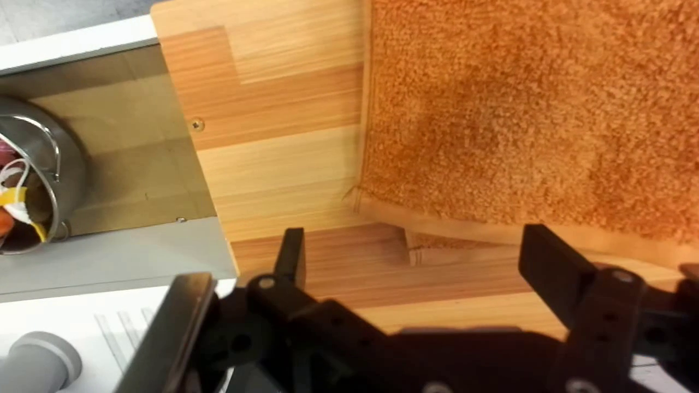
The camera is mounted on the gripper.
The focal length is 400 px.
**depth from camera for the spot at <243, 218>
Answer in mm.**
About 241 millimeters.

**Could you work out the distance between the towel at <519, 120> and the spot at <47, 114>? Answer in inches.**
About 13.3 inches.

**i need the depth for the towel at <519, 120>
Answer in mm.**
About 198 millimeters.

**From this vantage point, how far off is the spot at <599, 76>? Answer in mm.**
About 189 millimeters.

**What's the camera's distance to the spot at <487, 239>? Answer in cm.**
About 21.9 centimeters.

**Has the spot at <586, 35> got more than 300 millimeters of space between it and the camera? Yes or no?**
No.

